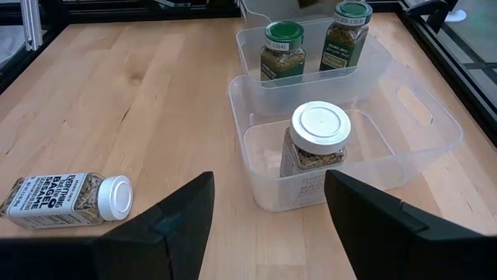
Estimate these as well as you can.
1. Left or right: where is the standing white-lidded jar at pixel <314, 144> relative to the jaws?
Right
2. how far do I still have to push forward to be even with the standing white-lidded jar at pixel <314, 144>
About 7.9 cm
